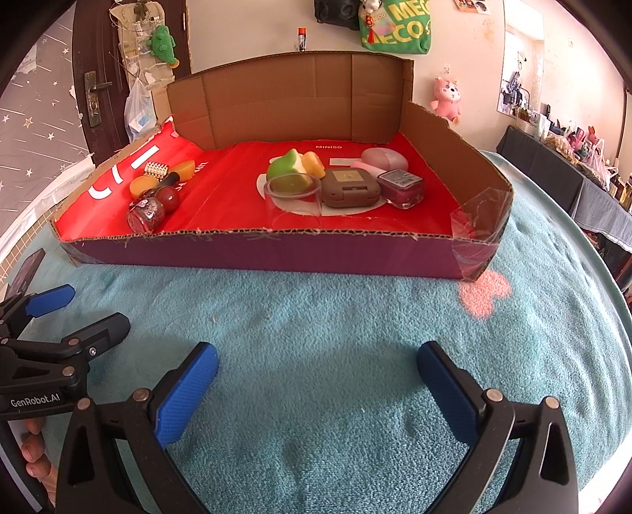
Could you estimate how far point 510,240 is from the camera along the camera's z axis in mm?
165

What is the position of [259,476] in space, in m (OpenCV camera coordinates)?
(-0.023, 0.082, 0.071)

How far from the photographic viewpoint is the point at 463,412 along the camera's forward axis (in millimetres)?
61

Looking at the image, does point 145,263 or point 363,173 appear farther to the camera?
point 363,173

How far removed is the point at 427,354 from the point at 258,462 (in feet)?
0.28

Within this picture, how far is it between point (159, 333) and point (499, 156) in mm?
581

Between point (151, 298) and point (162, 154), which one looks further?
point (162, 154)

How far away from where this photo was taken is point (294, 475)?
7.2cm

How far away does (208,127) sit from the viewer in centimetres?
29.3

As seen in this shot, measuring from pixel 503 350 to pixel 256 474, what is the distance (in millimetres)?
138

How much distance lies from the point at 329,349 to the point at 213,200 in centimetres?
17.1

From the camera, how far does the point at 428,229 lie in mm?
163

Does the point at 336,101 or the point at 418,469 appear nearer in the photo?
the point at 418,469

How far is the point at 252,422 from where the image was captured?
3.46 inches

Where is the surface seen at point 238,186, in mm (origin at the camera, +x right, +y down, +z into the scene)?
(-77, -87, 219)

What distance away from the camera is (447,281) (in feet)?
0.45

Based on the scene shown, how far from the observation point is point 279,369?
10.6 centimetres

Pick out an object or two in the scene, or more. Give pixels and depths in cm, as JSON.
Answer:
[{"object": "box", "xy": [277, 253], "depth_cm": 12.5}]
